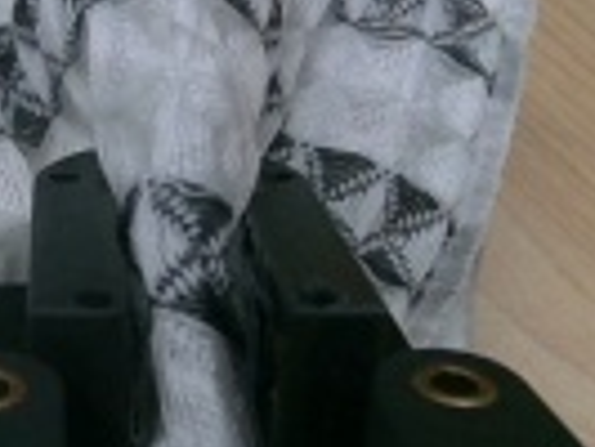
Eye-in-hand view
* **the spot at <239, 324> depth value:** 9.0 centimetres.
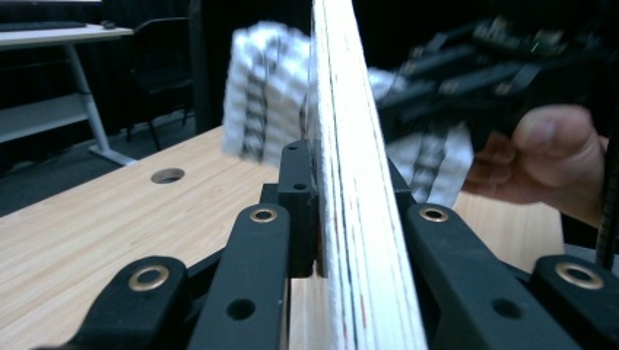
* **the book near <351, 181> depth value:** 7.0 centimetres.
